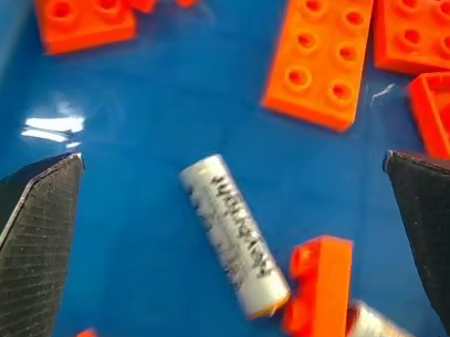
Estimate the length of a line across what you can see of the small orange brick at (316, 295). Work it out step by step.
Real span ≈ 1.4 cm
Endpoints: (295, 294), (348, 298)
Span in the image = √((348 - 295)² + (298 - 294)²) = 53 px
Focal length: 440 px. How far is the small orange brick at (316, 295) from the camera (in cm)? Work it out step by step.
Depth = focal length × real span / span in the image = 440 × 1.4 / 53 = 11.6 cm
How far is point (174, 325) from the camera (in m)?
0.124
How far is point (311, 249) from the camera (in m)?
0.128
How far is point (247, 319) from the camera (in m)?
0.127
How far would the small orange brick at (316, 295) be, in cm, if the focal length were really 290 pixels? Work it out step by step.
Depth = focal length × real span / span in the image = 290 × 1.4 / 53 = 7.7 cm
